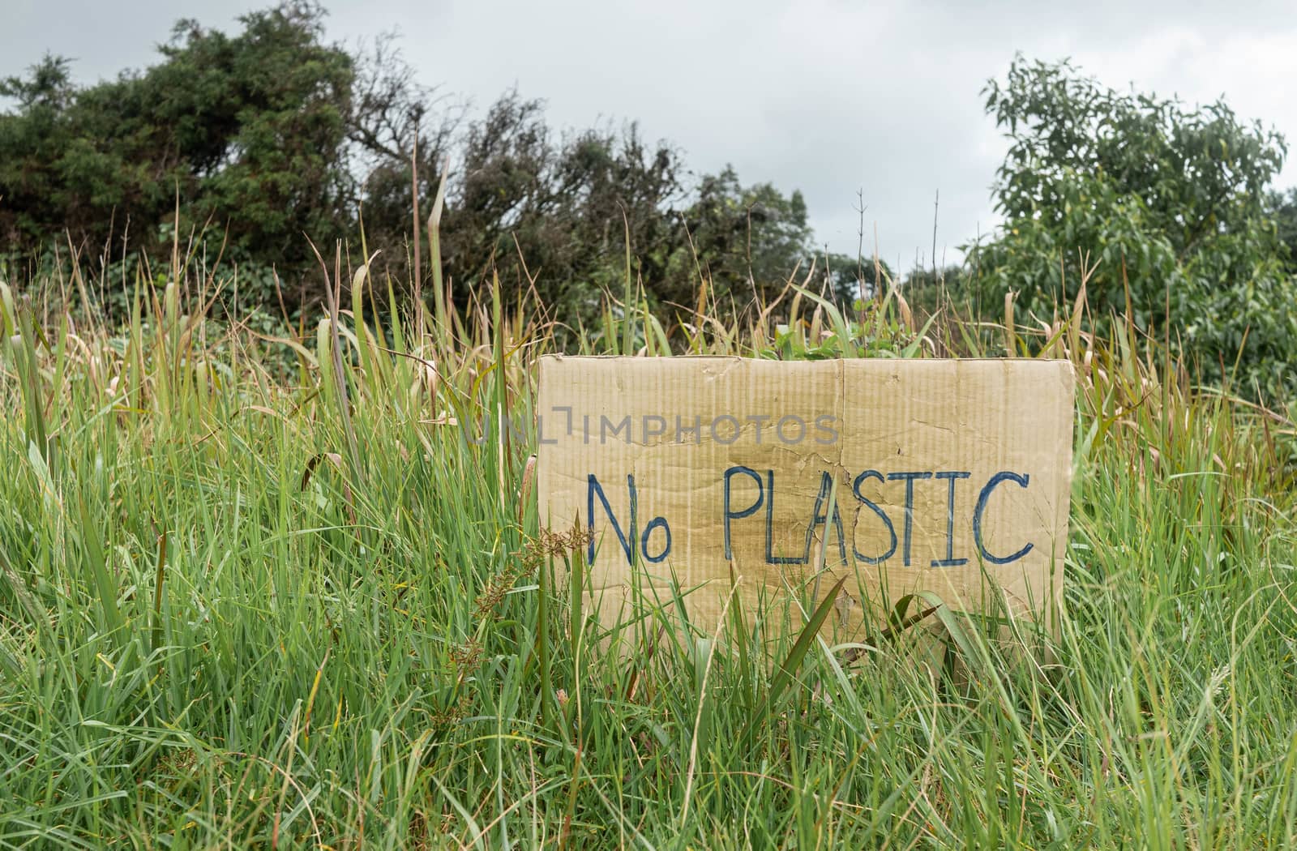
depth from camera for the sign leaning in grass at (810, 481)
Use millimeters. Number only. 1720
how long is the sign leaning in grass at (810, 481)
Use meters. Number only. 0.740
